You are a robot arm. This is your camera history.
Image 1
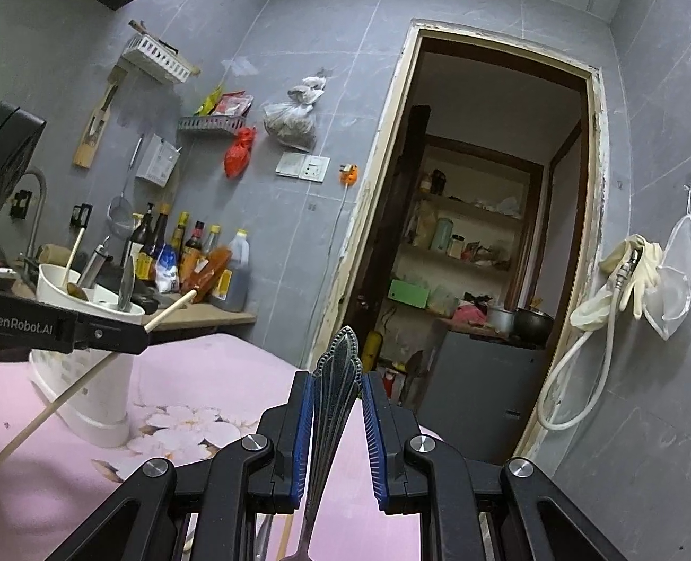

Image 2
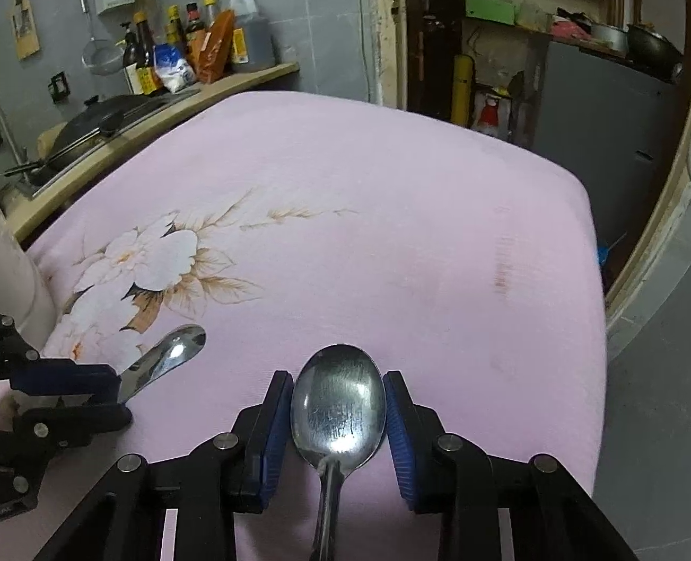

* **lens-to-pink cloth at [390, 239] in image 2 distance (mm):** 182
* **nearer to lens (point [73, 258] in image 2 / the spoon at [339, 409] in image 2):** spoon at [339, 409] in image 2
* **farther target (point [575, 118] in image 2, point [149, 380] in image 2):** point [575, 118] in image 2
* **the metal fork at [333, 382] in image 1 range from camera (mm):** 114
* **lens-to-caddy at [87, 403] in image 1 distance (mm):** 204
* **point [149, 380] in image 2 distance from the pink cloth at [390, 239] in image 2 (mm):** 148
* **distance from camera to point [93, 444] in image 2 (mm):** 107
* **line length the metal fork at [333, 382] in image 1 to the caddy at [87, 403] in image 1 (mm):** 248
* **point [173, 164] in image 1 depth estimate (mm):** 1025
